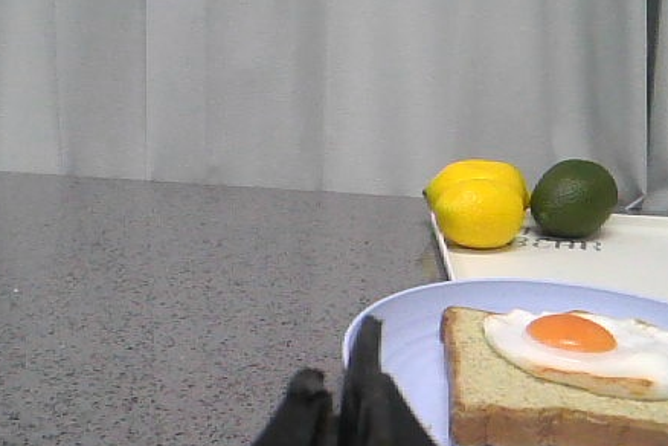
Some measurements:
farther from camera: the lemon @ (479,213) or the bread @ (504,410)? Answer in a sentence.
When the lemon @ (479,213) and the bread @ (504,410) are compared by camera distance, the farther is the lemon.
How much is the width of the lemon @ (479,213) in cm? Answer in a sentence.
The width across the lemon @ (479,213) works out to 7.0 cm.
Based on this photo, what's the distance between the lemon @ (479,213) and the bread @ (504,410) in cm? Answer in a sentence.
The estimated distance from the bread @ (504,410) to the lemon @ (479,213) is 29.4 cm.
